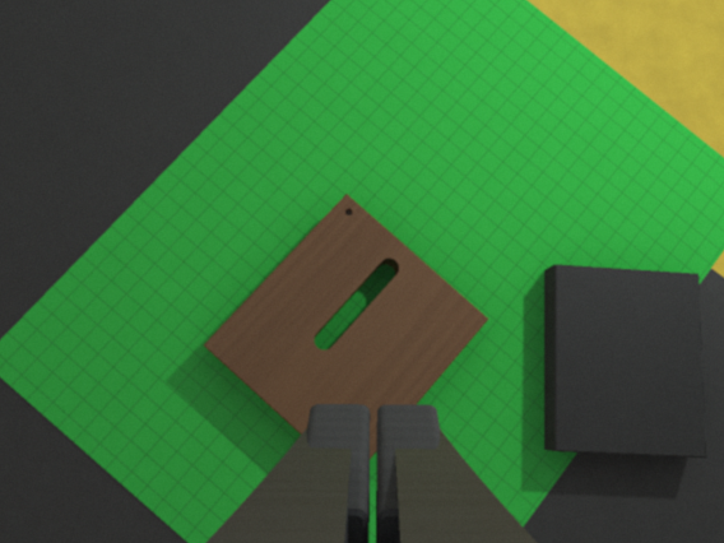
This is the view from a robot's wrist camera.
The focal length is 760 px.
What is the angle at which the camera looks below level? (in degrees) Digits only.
79

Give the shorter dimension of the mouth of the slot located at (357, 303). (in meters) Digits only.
0.01

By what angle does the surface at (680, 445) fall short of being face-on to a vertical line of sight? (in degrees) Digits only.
0

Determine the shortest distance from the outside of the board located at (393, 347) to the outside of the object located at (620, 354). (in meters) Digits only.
0.04

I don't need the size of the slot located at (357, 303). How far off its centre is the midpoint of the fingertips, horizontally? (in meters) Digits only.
0.07

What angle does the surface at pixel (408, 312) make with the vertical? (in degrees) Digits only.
90

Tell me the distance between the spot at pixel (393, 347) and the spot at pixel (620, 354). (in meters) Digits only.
0.13

